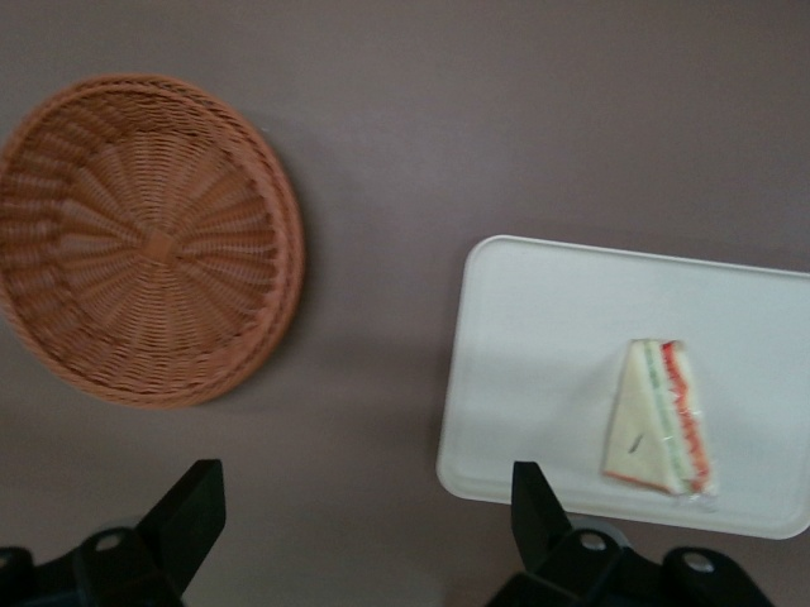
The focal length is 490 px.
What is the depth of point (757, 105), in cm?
44.4
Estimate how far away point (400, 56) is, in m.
0.451
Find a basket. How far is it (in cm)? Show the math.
Location: (139, 240)
Edge pixels: (152, 76), (152, 407)
Size in the image = 407 − 76 = 331 px
Actual size ≈ 29.0 cm
Depth = focal length × actual size / size in the image = 490 × 29.0 / 331 = 42.9 cm
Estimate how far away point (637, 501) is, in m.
0.499
